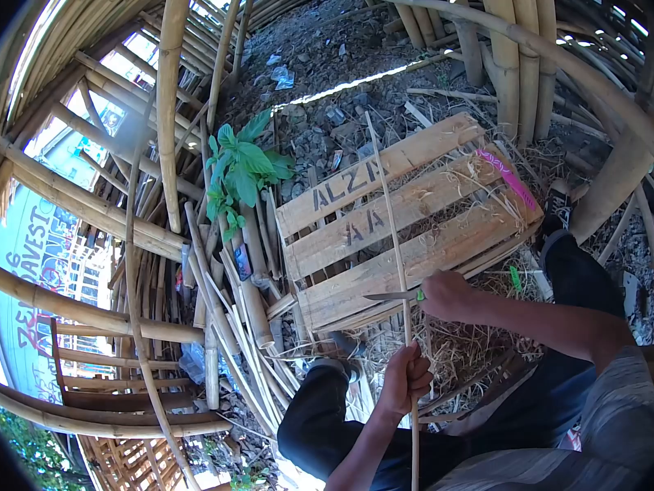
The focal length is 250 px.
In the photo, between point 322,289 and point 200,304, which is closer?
point 322,289

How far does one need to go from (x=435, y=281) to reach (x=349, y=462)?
0.348m

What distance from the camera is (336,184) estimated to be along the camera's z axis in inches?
24.88

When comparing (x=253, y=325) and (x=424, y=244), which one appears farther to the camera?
(x=253, y=325)

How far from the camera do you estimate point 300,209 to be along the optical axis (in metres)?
0.655

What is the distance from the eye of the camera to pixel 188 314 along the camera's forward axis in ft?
4.618

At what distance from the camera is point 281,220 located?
671 millimetres

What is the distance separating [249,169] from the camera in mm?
1012

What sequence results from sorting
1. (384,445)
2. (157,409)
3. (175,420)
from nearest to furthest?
(384,445), (157,409), (175,420)

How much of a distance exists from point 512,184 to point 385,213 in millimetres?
303

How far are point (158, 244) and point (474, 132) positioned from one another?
1533 millimetres

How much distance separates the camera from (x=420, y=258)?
0.490 metres

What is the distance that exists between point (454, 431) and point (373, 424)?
13.41 inches

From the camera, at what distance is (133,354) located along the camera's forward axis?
102.1 cm

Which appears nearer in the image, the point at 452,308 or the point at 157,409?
the point at 452,308

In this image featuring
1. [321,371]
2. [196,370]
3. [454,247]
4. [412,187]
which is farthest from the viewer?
[196,370]

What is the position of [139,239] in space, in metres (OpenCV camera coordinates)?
(-1.025, -0.025, 1.091)

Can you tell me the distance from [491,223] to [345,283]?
1.123 ft

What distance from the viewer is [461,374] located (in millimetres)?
657

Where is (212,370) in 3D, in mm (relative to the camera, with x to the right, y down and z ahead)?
(-607, 654, 1098)

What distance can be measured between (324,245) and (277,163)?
2.273 ft

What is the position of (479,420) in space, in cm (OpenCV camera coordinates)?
(36.2, 42.8, 41.1)

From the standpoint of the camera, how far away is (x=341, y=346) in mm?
881
